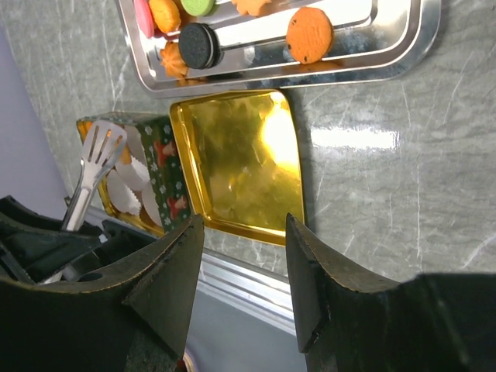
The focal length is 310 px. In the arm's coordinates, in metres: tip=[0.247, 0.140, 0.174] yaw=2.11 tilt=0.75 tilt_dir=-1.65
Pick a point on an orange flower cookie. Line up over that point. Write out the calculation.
Orange flower cookie: pixel (176, 69)
Where the gripper would land: (363, 137)
Error right in the picture: about -0.222 m
Error up in the picture: about 0.044 m
Picture right, in the arm's axes = (cos(yaw), sin(yaw)) = (cos(2.11), sin(2.11)) = (-0.513, 0.858)
Picture up, in the arm's axes = (-sin(yaw), cos(yaw)) = (-0.858, -0.513)
Move = error right * picture right + error up * picture up = -0.222 * (-0.513, 0.858) + 0.044 * (-0.858, -0.513) = (0.076, -0.213) m
Goal = tip + move = (0.247, 0.140) + (0.076, -0.213) = (0.323, -0.073) m
Length of the move = sqrt(0.076^2 + (-0.213)^2) = 0.226 m
Lined up to begin with (within 0.02 m)? 0.226 >= 0.02, so no
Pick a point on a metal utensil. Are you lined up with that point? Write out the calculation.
Metal utensil: pixel (105, 139)
Where the gripper would land: (363, 137)
Error right in the picture: about -0.271 m
Error up in the picture: about -0.030 m
Picture right, in the arm's axes = (cos(yaw), sin(yaw)) = (cos(2.11), sin(2.11)) = (-0.513, 0.858)
Picture up, in the arm's axes = (-sin(yaw), cos(yaw)) = (-0.858, -0.513)
Move = error right * picture right + error up * picture up = -0.271 * (-0.513, 0.858) + (-0.030) * (-0.858, -0.513) = (0.165, -0.217) m
Goal = tip + move = (0.247, 0.140) + (0.165, -0.217) = (0.412, -0.077) m
Length of the move = sqrt(0.165^2 + (-0.217)^2) = 0.273 m
Lined up (within 0.02 m)? 0.273 >= 0.02, so no
